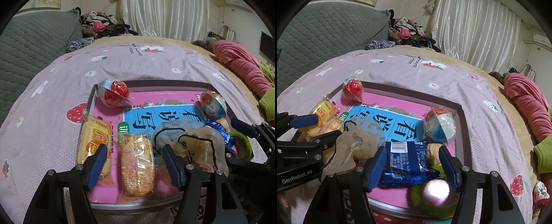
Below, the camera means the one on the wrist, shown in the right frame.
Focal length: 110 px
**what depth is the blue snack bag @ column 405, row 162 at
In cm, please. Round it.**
Somewhere near 12 centimeters.

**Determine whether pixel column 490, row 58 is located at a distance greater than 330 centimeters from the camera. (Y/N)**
N

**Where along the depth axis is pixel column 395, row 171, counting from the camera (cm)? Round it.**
Its depth is about 11 centimeters.

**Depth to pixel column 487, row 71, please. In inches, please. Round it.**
Around 76 inches.

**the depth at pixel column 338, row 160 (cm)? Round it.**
Pixel column 338, row 160 sits about 8 centimeters away.

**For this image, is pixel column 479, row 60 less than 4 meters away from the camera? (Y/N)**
Y

